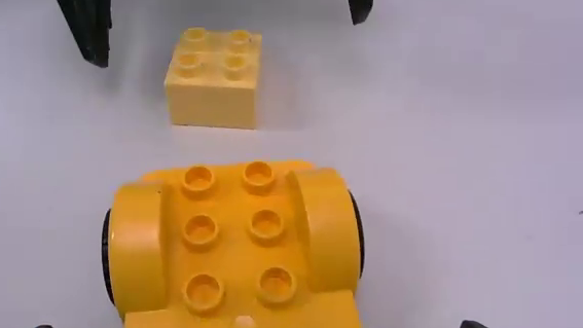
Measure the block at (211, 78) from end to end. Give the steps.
Actual size: about 3.6 cm
Endpoints: (209, 125), (214, 32)
Size in the image = sqrt((214 - 209)^2 + (125 - 32)^2) = 93 px
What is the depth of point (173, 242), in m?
0.098
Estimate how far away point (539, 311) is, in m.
0.110
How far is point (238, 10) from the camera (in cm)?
20.6
